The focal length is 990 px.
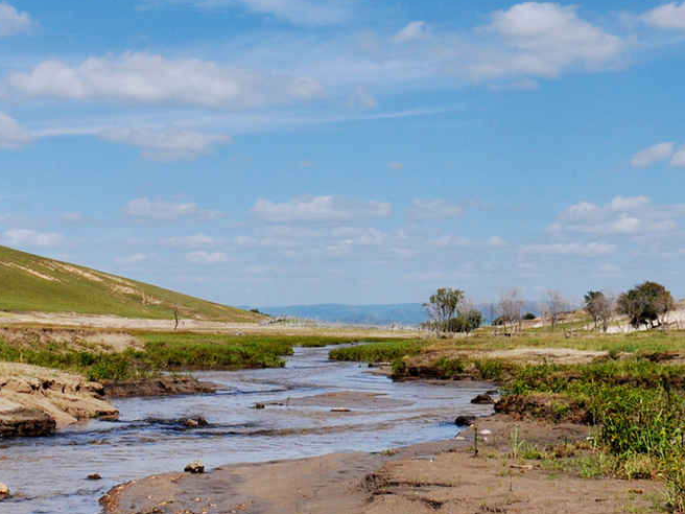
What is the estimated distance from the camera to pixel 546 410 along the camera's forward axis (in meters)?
33.4

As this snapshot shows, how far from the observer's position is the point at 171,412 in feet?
140

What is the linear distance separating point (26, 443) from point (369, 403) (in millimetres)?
19788

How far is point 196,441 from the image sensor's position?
32994 mm

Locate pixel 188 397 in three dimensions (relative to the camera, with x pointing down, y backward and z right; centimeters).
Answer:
(712, -4989, -786)

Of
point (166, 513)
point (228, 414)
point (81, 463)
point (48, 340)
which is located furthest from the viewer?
point (48, 340)

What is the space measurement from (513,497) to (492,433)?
11.8 metres

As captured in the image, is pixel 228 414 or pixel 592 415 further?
pixel 228 414

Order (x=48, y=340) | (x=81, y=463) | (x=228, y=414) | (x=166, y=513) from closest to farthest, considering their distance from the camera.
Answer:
1. (x=166, y=513)
2. (x=81, y=463)
3. (x=228, y=414)
4. (x=48, y=340)

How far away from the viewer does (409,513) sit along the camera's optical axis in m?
17.9

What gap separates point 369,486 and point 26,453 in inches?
514

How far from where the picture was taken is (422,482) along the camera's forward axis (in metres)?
19.5

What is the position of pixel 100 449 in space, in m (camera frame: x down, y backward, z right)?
(5.95, -30.27, -7.48)

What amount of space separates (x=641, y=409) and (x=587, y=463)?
5965mm

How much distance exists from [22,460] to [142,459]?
3367mm

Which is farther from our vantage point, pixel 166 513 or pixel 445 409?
pixel 445 409

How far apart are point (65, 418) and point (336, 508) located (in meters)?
19.8

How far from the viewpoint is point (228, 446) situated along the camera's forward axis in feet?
104

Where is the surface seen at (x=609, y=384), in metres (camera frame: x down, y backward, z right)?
(5.42, -42.77, 11.20)

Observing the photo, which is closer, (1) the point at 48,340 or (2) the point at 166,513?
(2) the point at 166,513

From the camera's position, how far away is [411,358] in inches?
2907

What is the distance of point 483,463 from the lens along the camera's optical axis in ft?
71.5

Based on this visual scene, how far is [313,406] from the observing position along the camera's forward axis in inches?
1807
